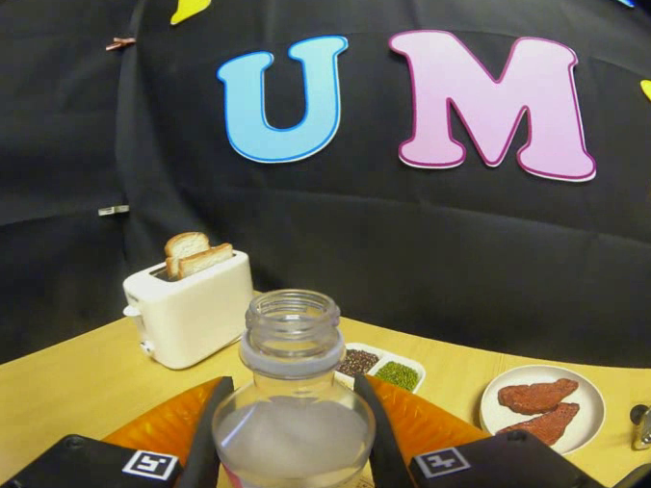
pixel column 41, row 215 camera distance (cm) = 69
white toaster (x, y) = column 188, row 306
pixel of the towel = Not in frame
measured distance pixel column 42, row 167 to pixel column 153, row 277 (cm) = 76
